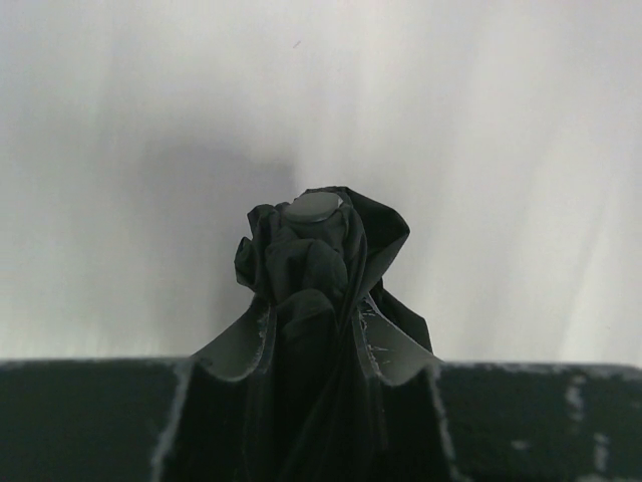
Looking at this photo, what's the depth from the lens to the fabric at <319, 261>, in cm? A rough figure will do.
About 10 cm.
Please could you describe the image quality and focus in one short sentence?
The image is soft and somewhat blurry, with the dark areas showing little detail against a pale background.
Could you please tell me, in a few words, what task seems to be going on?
Gripping or handling dark cloth
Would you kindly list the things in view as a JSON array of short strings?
["bunched black fabric", "dark round button-like disc", "dark gripper jaws", "pale surface"]
